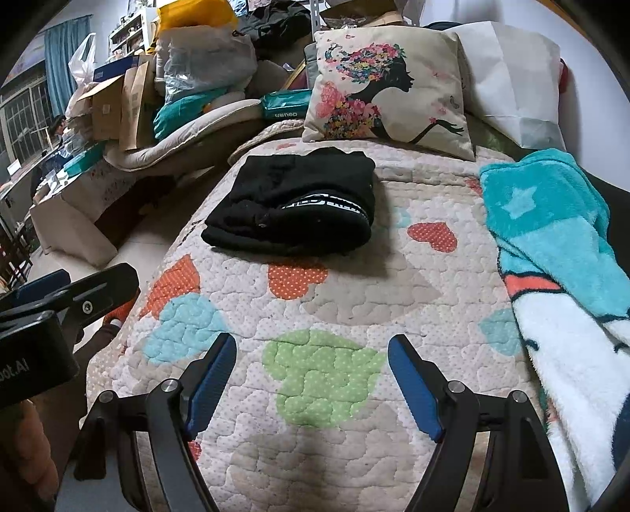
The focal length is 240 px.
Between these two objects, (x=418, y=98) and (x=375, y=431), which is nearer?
(x=375, y=431)

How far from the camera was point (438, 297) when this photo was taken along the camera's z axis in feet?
0.69

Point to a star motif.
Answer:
(522, 203)

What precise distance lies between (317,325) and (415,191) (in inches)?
10.17

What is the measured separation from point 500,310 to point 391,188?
23.4cm

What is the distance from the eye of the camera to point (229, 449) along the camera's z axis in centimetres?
13.3

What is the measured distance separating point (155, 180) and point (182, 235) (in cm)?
109.0

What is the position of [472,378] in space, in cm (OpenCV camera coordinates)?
(13.1, 8.7, 15.1)

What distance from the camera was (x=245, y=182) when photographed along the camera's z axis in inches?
11.29

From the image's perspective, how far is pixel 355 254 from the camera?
0.847ft

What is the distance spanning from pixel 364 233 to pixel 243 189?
0.523 ft

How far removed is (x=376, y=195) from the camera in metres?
0.33

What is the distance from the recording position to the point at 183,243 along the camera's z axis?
12.33 inches

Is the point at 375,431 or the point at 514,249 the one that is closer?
the point at 375,431

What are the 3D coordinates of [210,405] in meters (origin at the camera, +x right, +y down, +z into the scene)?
(-0.038, 0.051, 0.075)

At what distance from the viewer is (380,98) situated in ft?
1.25

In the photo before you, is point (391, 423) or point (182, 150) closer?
point (391, 423)

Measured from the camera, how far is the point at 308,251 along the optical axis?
0.25 meters
